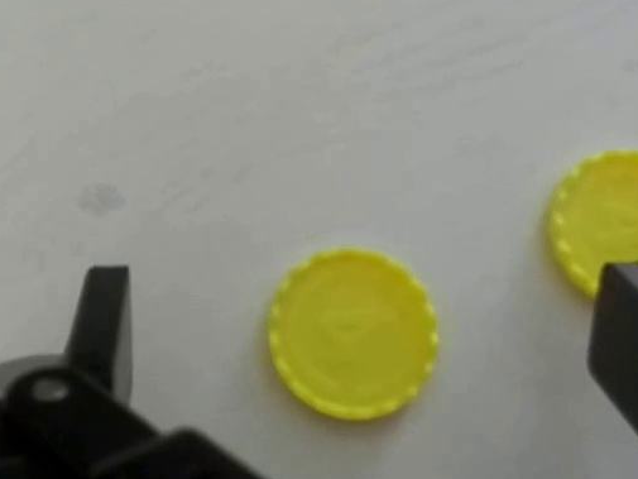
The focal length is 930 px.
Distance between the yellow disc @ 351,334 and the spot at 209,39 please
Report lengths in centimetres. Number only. 6.7
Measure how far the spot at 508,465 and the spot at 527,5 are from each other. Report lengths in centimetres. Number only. 9.5
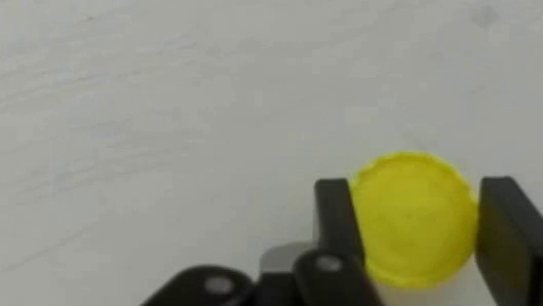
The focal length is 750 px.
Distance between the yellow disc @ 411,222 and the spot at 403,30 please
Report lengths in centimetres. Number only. 5.4
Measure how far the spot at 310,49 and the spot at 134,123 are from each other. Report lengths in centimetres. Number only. 5.0
